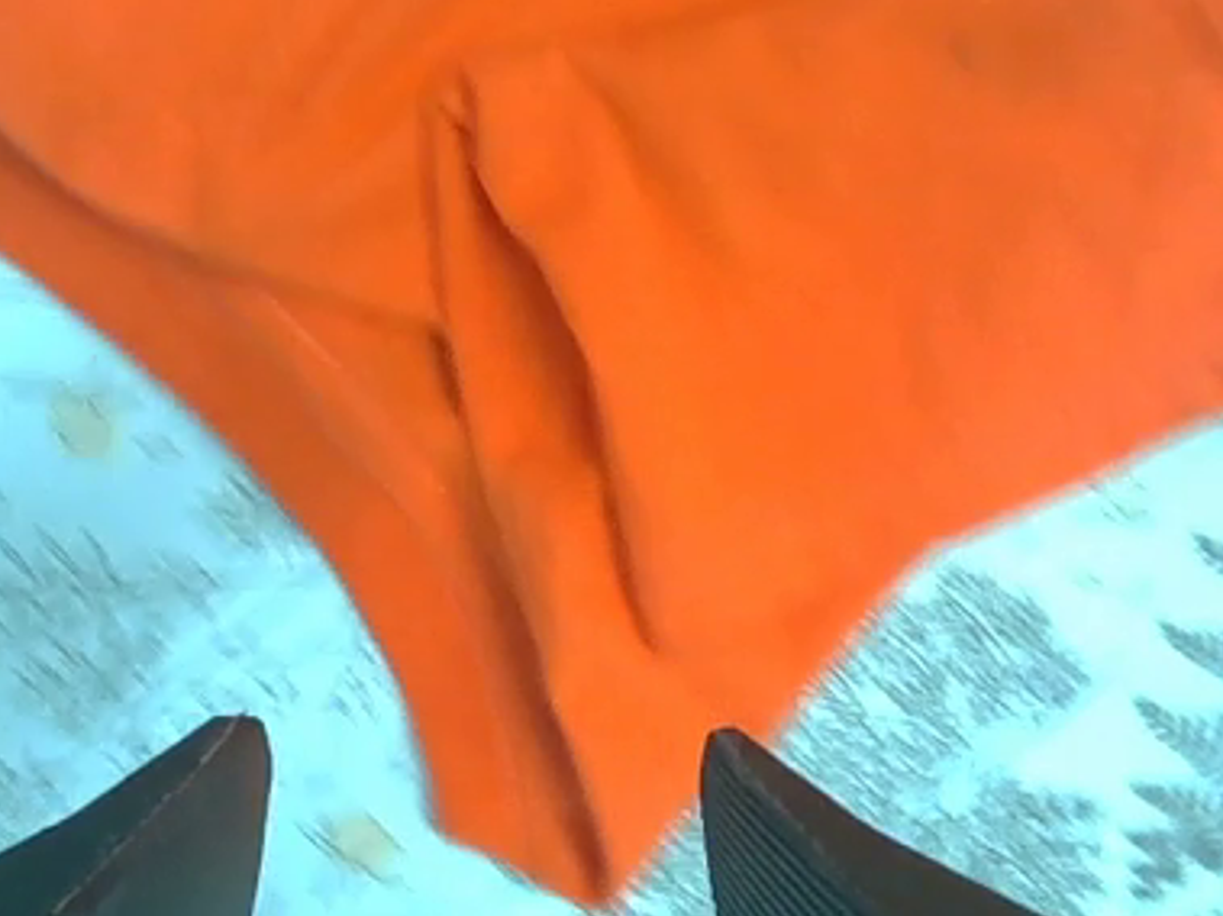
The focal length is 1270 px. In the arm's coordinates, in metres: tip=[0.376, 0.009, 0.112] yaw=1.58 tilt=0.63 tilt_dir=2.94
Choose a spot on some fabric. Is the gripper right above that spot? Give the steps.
Fabric: at (656, 217)
Going straight down, the gripper lands at: (405, 567)
Gap right in the image ≈ 0.043 m
Gap up in the image ≈ 0.063 m
Image right, in the arm's axes = (cos(yaw), sin(yaw)) = (cos(1.58), sin(1.58)) = (-0.009, 1.000)
Image up, in the arm's axes = (-sin(yaw), cos(yaw)) = (-1.000, -0.009)
Move = gap right × image right + gap up × image up = 0.043 × (-0.009, 1.000) + 0.063 × (-1.000, -0.009) = (-0.063, 0.042) m
Goal = tip + move = (0.376, 0.009) + (-0.063, 0.042) = (0.313, 0.051) m
Length of the move = √((-0.063)² + 0.042²) = 0.076 m
Lined up (within 0.02 m)? 0.076 ≥ 0.02, so no
